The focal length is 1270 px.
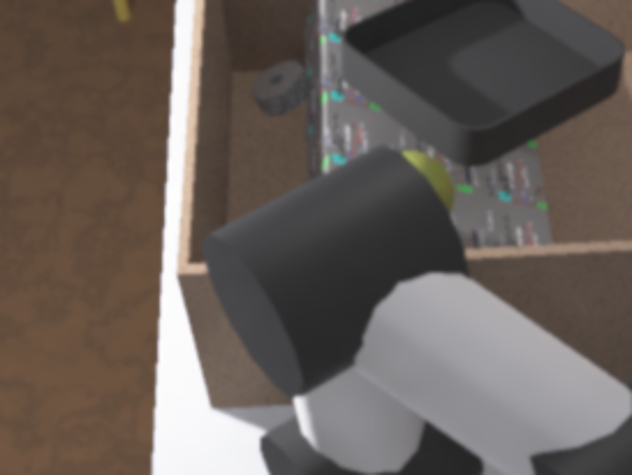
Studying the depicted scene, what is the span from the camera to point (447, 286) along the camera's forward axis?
66.5 cm

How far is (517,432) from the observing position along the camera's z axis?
0.649 metres

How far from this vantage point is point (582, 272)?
2.909ft

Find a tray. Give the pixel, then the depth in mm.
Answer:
(480, 63), 1083 mm

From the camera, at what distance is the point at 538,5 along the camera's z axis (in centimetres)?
111.2

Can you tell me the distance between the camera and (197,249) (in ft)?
3.097

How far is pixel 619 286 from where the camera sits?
0.899 metres

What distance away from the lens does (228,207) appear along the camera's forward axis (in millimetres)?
1150
